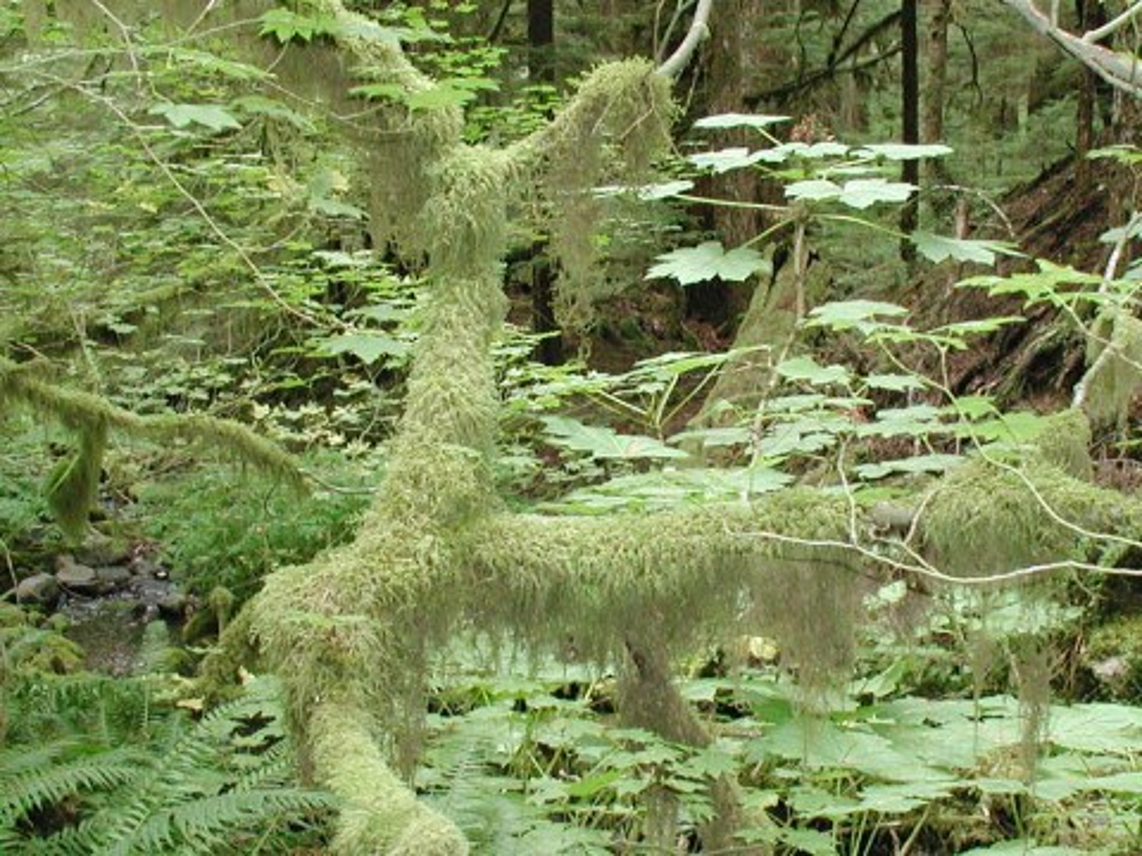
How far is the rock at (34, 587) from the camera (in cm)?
864.8
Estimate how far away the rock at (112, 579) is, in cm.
944.5
